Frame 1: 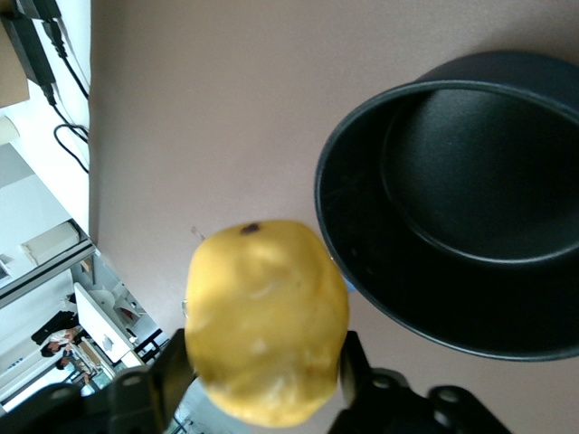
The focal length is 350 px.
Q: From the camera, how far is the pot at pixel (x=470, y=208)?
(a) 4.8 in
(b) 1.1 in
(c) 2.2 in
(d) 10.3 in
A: d
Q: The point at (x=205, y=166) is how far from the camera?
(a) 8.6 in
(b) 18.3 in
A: b
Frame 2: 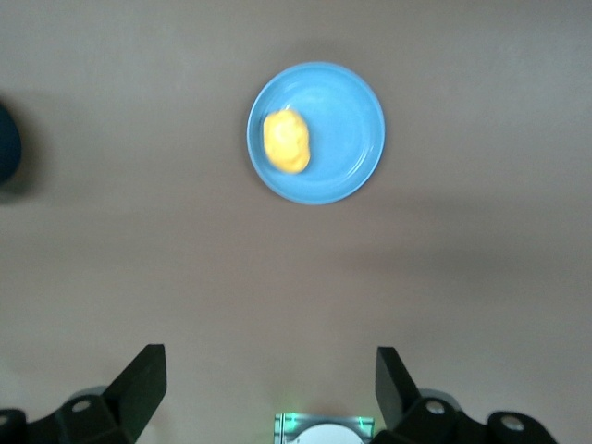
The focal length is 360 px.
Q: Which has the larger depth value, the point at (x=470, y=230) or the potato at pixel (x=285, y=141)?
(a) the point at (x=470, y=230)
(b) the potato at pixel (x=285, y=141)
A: a
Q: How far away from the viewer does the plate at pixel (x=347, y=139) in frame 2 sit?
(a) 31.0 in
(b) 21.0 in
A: b
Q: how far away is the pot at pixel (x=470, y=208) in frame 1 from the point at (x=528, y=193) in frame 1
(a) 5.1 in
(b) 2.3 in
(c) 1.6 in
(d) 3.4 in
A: c
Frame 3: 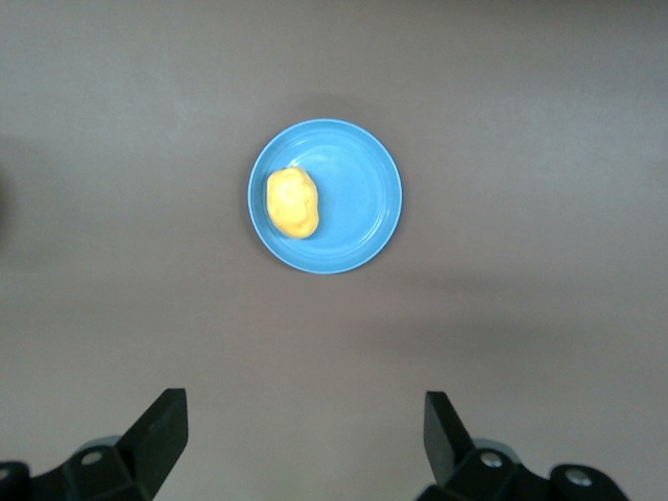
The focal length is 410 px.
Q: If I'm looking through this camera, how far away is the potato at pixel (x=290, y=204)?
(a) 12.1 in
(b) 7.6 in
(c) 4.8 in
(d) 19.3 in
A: d
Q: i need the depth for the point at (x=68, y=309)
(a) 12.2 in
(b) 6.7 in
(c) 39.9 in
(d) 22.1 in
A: d
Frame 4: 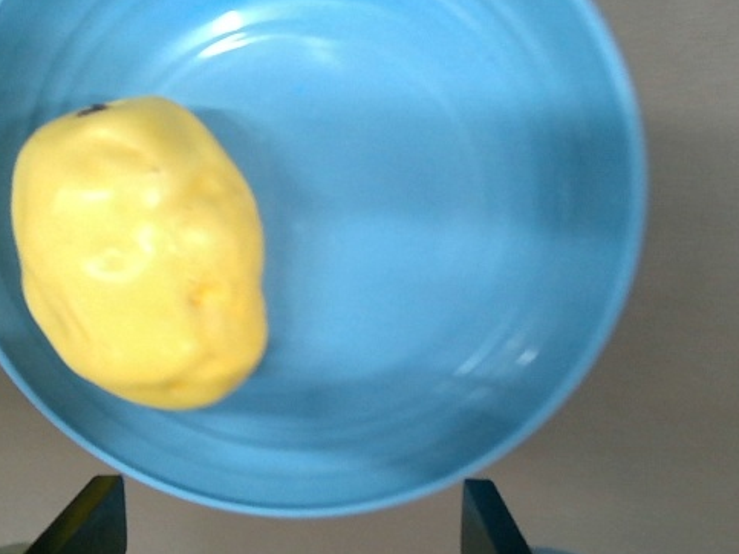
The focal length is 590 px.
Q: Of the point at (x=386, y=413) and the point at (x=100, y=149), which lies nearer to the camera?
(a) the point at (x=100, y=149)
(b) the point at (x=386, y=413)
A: a
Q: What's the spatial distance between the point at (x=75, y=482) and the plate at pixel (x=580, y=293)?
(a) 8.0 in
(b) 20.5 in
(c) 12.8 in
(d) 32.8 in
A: a
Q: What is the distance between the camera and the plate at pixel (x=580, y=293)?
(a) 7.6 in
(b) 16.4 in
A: a
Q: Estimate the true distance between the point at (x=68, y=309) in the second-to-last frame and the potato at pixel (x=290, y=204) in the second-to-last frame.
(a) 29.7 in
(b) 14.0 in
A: b
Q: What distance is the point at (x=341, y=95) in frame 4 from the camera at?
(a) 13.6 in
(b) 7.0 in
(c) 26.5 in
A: b
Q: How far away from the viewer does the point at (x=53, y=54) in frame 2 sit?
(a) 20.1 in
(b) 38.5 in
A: a
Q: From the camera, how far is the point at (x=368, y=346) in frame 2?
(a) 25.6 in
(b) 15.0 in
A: a
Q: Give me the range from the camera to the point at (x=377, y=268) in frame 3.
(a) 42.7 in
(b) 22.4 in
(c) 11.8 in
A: b
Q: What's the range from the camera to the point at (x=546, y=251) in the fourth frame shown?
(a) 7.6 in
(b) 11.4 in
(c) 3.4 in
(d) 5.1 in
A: a
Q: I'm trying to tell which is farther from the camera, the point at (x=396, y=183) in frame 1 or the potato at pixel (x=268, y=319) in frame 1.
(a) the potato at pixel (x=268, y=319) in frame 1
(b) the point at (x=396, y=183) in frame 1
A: b
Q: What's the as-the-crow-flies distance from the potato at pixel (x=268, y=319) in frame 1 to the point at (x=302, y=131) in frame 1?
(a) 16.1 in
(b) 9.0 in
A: b
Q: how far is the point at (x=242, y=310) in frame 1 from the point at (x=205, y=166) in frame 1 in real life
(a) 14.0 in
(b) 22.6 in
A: a
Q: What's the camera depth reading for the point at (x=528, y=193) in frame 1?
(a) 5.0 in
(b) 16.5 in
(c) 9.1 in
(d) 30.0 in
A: c
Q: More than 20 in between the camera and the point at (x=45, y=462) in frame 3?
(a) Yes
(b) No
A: a
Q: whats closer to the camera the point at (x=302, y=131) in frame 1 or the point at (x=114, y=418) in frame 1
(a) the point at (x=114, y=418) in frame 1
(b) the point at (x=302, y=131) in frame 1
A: a
